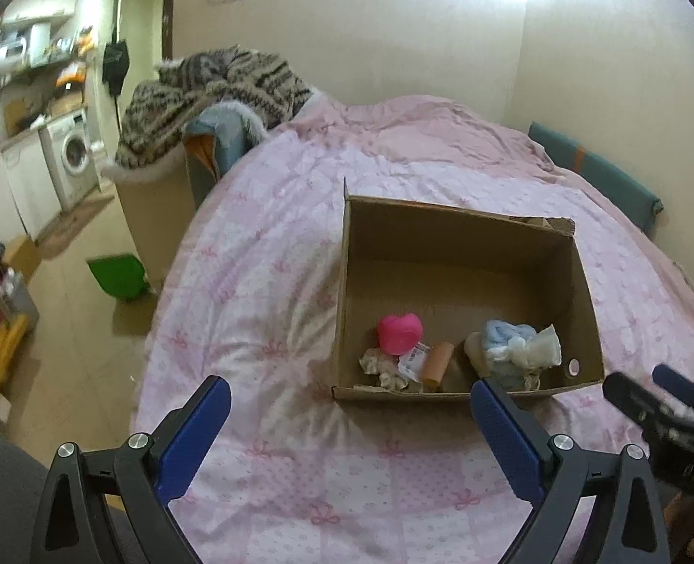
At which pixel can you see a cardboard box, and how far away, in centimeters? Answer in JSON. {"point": [455, 233], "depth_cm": 31.8}
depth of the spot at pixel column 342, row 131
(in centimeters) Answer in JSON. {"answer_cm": 103.5}
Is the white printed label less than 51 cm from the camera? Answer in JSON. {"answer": true}
